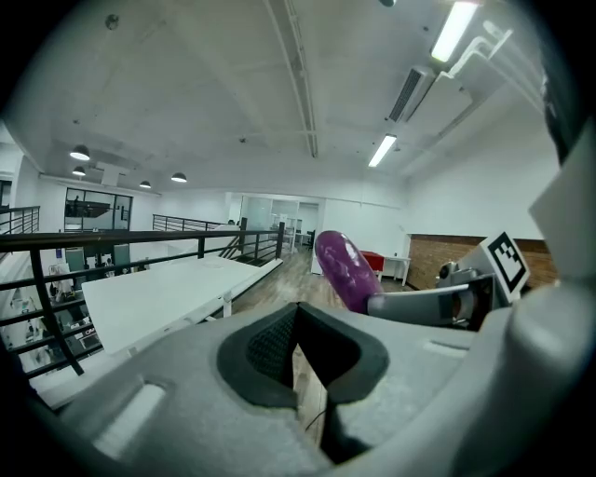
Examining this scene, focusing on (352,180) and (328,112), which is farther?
(352,180)

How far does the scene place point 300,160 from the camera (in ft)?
13.604

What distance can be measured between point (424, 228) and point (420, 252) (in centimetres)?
64.0

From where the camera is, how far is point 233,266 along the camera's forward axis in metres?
1.222

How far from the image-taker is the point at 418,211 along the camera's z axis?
10.296ft

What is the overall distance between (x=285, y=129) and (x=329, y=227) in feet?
9.729

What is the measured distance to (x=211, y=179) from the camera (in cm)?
467.0

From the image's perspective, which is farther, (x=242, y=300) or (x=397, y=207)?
(x=397, y=207)

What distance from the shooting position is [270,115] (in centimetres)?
260.3

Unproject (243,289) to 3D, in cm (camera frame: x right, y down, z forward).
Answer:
(-91.3, 89.2, 219.2)

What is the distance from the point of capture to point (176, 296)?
577 mm

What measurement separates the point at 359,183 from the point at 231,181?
432.1cm

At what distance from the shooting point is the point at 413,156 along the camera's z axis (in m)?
2.689

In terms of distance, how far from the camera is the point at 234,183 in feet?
14.995

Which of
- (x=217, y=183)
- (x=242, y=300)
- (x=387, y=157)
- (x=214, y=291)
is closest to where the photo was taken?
(x=214, y=291)

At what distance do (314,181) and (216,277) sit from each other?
3.923 metres

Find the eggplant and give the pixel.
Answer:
(345, 269)

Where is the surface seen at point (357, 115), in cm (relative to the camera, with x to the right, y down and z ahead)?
(115.6, -237.1, 211.5)
